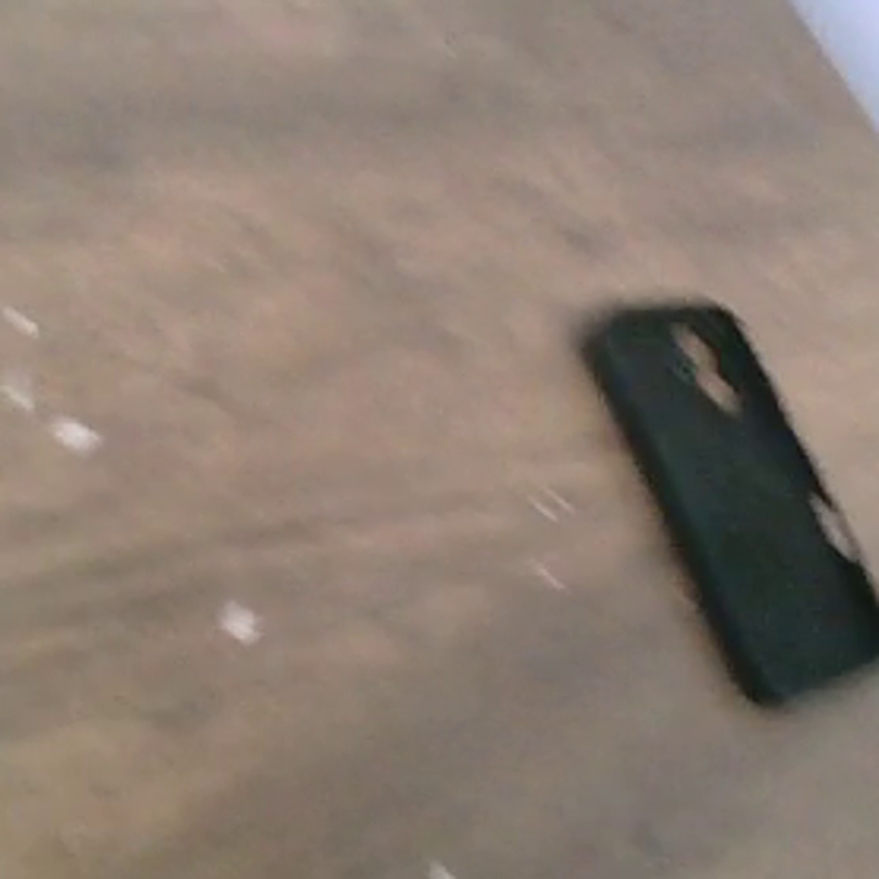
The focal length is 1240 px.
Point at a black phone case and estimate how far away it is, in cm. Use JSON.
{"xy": [754, 523], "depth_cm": 43.5}
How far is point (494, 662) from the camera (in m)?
0.362
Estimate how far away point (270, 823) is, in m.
0.308
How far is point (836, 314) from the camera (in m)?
0.530
